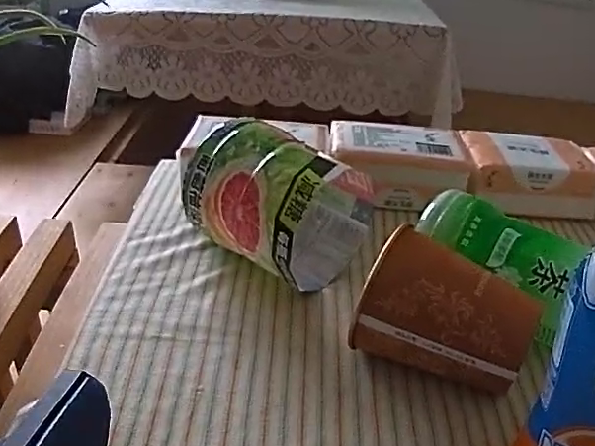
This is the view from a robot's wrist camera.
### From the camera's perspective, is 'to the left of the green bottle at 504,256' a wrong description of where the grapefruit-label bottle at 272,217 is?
No

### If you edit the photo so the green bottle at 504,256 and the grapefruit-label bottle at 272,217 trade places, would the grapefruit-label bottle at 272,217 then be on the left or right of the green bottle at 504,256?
Right

